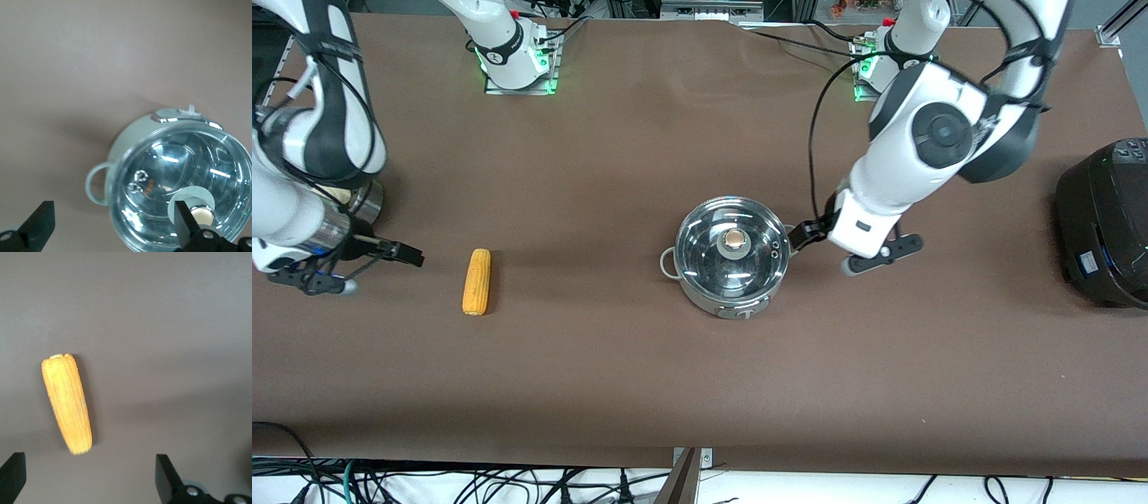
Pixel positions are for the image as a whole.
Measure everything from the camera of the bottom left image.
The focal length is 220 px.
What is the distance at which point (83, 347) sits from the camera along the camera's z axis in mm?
343

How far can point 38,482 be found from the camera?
37.6cm

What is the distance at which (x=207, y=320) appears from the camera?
353 mm

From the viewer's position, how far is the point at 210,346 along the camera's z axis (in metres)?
0.360

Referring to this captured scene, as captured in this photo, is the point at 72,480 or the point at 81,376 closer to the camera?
the point at 81,376

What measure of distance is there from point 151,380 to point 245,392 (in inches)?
6.16

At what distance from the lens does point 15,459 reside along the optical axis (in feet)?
0.426

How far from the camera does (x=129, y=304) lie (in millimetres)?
338

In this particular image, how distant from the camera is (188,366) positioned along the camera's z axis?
1.189 ft

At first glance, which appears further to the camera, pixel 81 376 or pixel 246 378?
pixel 246 378

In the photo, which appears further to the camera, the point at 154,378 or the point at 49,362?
the point at 154,378

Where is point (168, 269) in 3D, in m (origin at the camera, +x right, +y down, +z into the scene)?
(0.062, -0.162, 0.335)

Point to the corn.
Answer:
(67, 403)

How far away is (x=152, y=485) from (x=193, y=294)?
0.327m

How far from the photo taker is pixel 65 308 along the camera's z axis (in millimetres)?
331

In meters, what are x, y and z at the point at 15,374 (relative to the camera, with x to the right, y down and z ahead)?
(-0.177, -0.005, 0.341)

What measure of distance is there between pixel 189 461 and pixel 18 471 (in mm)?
325

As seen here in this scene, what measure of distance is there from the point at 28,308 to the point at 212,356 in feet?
0.975
